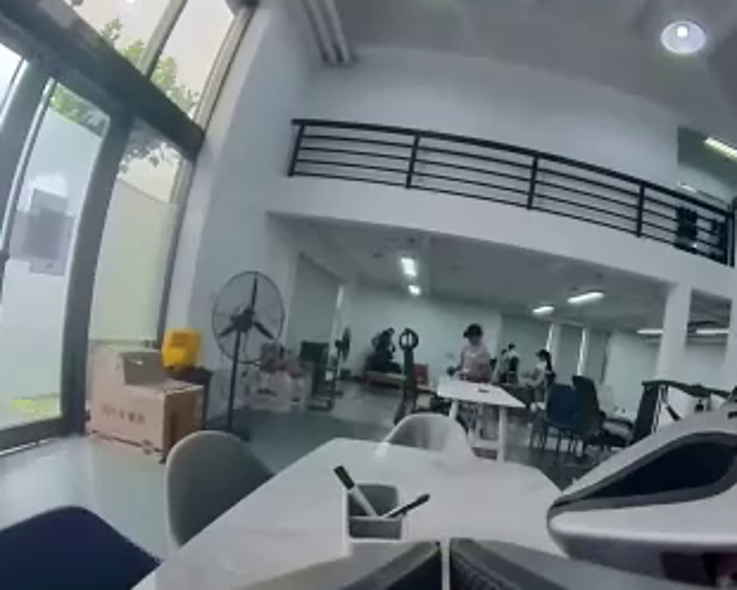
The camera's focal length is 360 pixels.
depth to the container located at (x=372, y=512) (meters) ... 0.48
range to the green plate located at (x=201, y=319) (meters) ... no green plate visible
